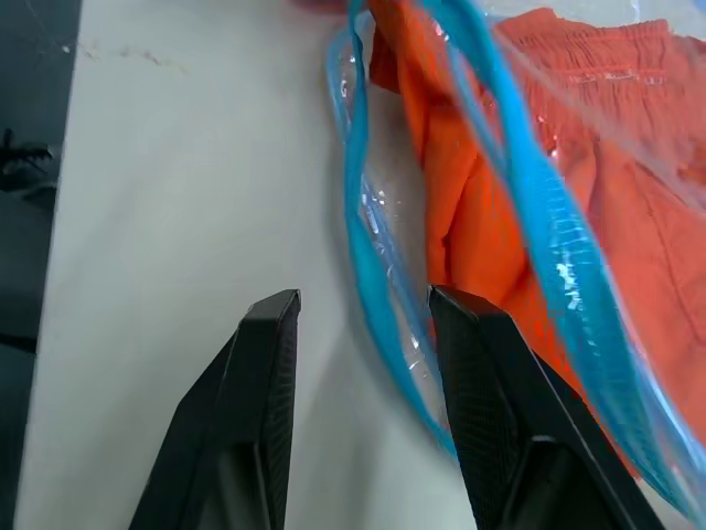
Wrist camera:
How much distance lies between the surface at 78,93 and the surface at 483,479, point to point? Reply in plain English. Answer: A straight line from the surface at 78,93 to the surface at 483,479 would be 19.9 cm long.
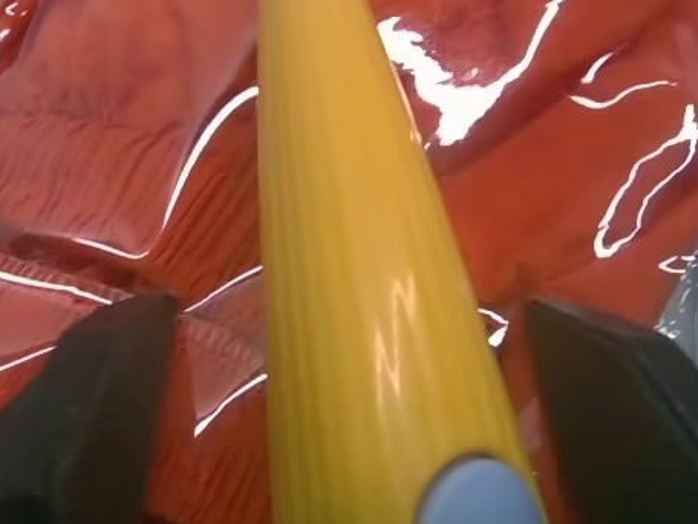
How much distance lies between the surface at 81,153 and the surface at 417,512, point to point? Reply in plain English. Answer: A straight line from the surface at 81,153 to the surface at 417,512 would be 8.8 cm long.
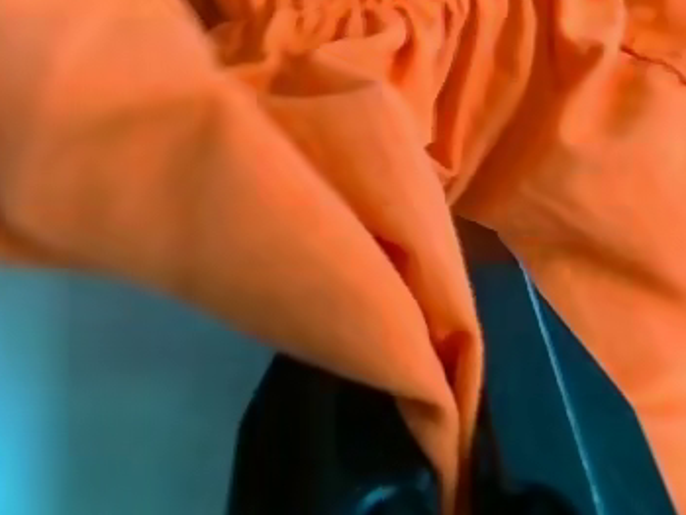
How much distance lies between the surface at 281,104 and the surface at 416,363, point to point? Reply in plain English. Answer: A straight line from the surface at 281,104 to the surface at 416,363 would be 2.6 cm long.
